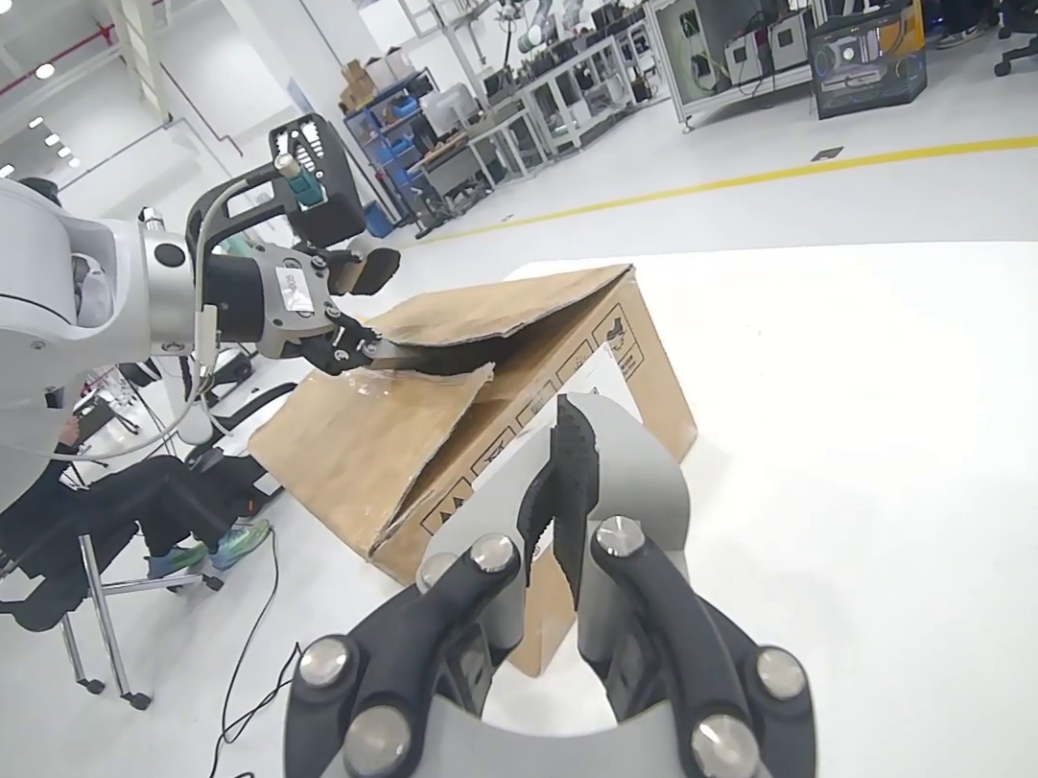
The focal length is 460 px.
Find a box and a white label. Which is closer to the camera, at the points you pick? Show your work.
Box: pixel (867, 59), depth ≈ 208.4 cm
White label: pixel (292, 281), depth ≈ 32.3 cm
Comparison: 32.3 < 208.4
Answer: white label
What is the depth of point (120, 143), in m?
5.019
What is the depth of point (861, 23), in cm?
201.7
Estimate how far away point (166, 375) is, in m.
2.004
